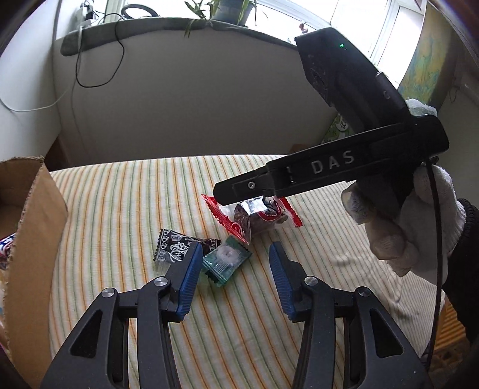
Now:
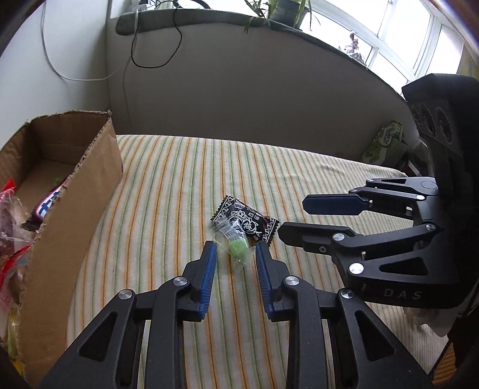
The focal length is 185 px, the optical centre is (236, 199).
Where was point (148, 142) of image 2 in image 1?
[87, 174]
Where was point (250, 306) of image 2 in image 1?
[200, 330]
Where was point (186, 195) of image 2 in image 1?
[125, 226]
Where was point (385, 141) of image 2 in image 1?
[343, 126]
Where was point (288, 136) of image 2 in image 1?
[241, 135]
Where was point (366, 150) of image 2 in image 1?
[324, 137]
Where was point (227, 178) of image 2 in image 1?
[162, 202]
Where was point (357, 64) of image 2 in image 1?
hidden
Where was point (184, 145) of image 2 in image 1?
[121, 171]
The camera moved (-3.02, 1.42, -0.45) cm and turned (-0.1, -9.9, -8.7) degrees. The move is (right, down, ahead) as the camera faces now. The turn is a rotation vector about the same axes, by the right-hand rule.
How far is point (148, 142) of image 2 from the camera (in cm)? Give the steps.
In image 1: (87, 174)
Lens distortion: too large to triangulate
Depth by eye ≈ 18.5 cm
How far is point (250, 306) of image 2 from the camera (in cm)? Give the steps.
In image 1: (200, 330)
Lens distortion: too large to triangulate
Depth by eye ≈ 11.2 cm
